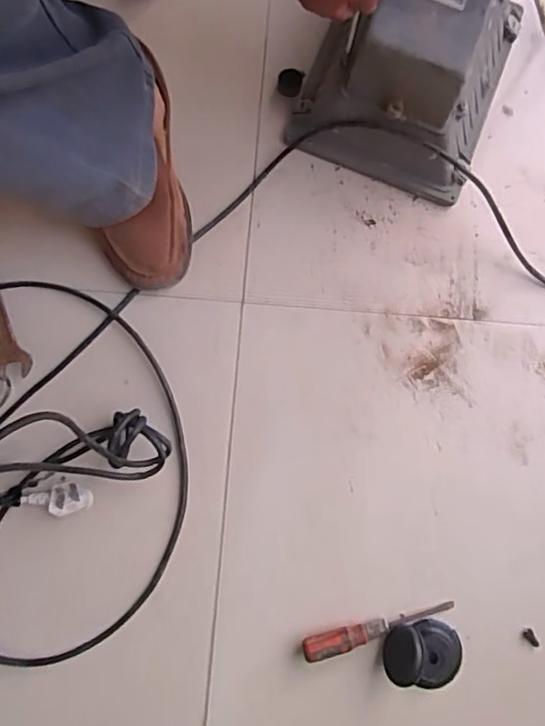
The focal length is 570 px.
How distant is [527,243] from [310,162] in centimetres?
25.0

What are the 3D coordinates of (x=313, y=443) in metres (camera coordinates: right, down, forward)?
(0.041, 0.079, 0.578)

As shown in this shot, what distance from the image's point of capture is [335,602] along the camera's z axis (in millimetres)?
553

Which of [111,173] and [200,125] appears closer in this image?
[111,173]

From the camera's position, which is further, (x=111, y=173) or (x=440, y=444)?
(x=440, y=444)

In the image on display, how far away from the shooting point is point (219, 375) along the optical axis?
583 millimetres

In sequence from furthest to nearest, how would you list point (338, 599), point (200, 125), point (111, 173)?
point (200, 125) → point (338, 599) → point (111, 173)

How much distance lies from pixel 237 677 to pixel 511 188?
1.839 ft

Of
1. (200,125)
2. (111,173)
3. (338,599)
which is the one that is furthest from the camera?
(200,125)

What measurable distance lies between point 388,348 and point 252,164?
0.805 feet

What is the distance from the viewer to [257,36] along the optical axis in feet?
2.041

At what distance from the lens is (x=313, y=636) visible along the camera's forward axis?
1.780 ft

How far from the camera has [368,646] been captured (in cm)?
55.1

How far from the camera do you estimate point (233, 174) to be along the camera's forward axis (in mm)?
606

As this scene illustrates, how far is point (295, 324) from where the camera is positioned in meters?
0.589

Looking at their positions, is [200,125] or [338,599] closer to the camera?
[338,599]

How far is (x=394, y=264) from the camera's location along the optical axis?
593 mm

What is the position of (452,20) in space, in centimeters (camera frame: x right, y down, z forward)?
(15.0, -28.7, 44.6)

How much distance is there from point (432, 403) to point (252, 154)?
1.070 feet

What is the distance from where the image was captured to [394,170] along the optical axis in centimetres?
58.8

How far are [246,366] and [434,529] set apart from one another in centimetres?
24.2

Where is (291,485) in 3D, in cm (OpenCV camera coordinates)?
(2.0, 11.8, 57.3)

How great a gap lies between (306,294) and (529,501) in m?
0.301
